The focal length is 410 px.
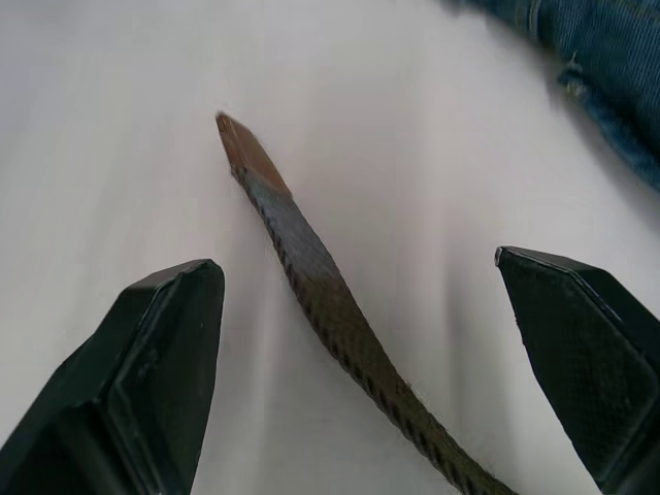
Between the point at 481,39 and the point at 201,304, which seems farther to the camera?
the point at 481,39

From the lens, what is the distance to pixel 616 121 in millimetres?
152

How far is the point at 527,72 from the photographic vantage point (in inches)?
6.82

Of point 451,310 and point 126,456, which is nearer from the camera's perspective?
point 126,456

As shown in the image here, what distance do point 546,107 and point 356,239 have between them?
3.79 inches

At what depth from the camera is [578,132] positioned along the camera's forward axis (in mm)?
159

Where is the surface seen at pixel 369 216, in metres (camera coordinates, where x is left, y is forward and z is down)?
(-0.017, 0.165, -0.011)

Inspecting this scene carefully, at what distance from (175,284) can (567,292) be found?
7.0 centimetres

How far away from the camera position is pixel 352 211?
0.17 m

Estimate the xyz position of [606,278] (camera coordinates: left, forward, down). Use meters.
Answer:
(-0.049, 0.070, 0.006)

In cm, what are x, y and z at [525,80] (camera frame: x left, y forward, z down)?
(-8.6, 17.2, -7.0)

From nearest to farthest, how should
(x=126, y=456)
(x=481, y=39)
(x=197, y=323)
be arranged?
(x=126, y=456) → (x=197, y=323) → (x=481, y=39)

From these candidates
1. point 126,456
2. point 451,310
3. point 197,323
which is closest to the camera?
point 126,456

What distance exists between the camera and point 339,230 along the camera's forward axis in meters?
0.17

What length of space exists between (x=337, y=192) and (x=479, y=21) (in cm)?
10.8

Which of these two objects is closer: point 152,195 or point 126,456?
point 126,456

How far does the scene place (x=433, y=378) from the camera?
0.433 ft

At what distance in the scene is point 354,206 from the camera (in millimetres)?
168

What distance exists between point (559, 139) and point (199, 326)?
0.505 ft

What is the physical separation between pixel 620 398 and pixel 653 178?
117 millimetres

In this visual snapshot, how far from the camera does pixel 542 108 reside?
0.544 feet

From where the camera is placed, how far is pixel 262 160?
0.577 feet

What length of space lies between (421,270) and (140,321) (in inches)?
4.33
